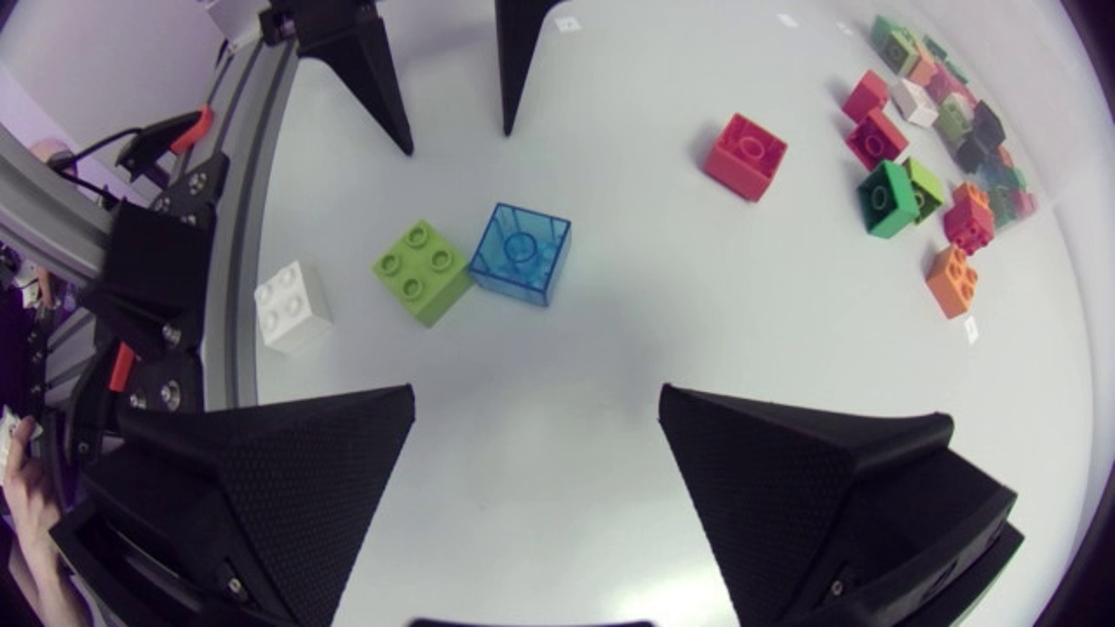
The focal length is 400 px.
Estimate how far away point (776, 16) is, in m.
0.231
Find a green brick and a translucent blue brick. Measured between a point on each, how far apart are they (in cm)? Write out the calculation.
Green brick: at (420, 269), depth ≈ 15.6 cm
Translucent blue brick: at (525, 242), depth ≈ 15.3 cm
Gap across the image ≈ 4.4 cm
Depth gap = 15.6 - 15.3 = 0.3 cm
Distance = √(gap across the image² + depth gap²) = √(4.4² + 0.3²) = 4.4 cm
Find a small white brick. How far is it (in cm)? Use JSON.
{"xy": [291, 310], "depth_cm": 15.2}
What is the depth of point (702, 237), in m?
0.171
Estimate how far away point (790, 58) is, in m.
0.212
